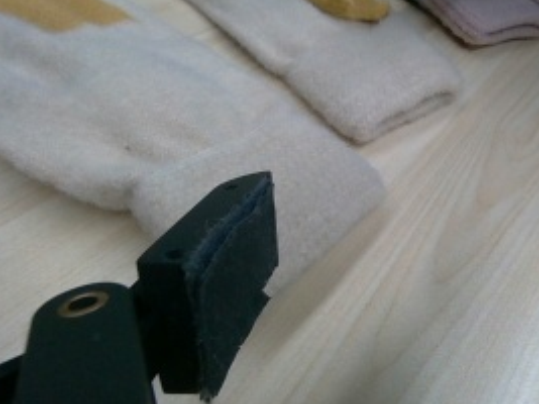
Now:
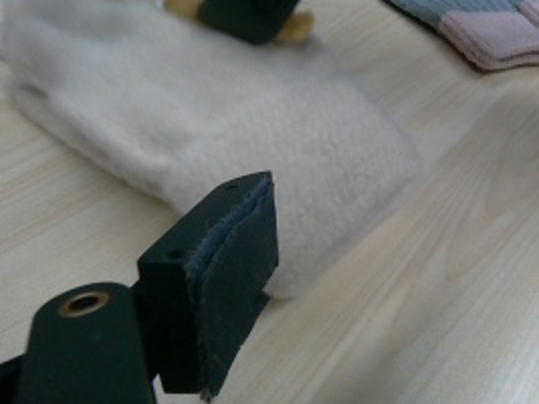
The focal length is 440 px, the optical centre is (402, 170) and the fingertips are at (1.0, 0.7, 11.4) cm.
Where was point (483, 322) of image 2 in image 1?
[477, 329]
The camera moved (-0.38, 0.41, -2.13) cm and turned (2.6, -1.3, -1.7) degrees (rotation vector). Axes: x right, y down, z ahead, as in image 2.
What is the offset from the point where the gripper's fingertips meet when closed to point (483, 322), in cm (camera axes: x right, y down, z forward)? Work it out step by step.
Match in image 1: (477, 329)
Lens distortion: small
With the camera's turn undone = (477, 329) rotated by (-2.6, 1.3, 1.7) degrees = (484, 355)
Shift in y = 355 − 322 = 33 px
Pixels from centre = 355 − 170 = 185 px
Depth = (focal length × move down − pixels from centre × move ahead) ÷ shift = (440 × 0.41 − 185 × (-2.13)) ÷ 33 = (180.4 − (-394.05)) ÷ 33 = 574.45 ÷ 33 = 17.4 cm
Right of the camera = (x − centre x) × depth ÷ focal length = (483 − 402) × 17.4 ÷ 440 = 3.2 cm
Down from the camera = (y − centre y) × depth ÷ focal length = (322 − 170) × 17.4 ÷ 440 = 6.0 cm
Offset = (right, down, depth) − fingertips = (3.2, 6.0, 17.4) − (1.0, 0.7, 11.4) = (2.2, 5.3, 6.0) cm
Between the fingers? no
